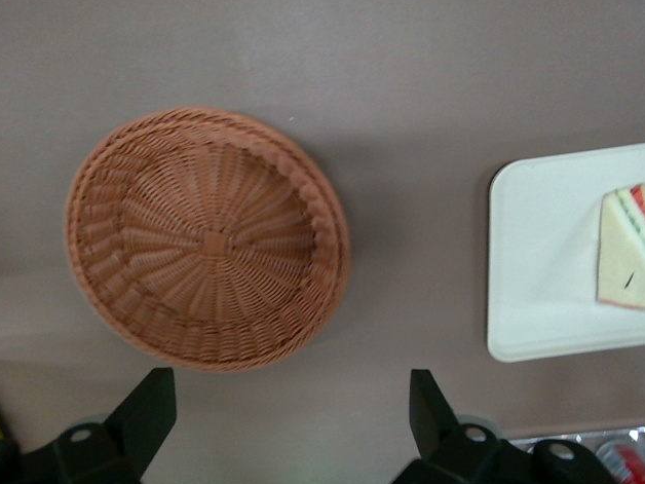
Q: Checking: how far is the spot at (426, 139) from my camera right now, in mm? Answer in JSON.
A: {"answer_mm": 430}
Q: how far away is the pale wedge from the camera in this shot
Give it in mm. Answer in JSON.
A: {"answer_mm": 479}
Q: Please verify whether the lens is less than 200 mm from the tray at (539, 252). Answer in JSON.
A: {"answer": false}
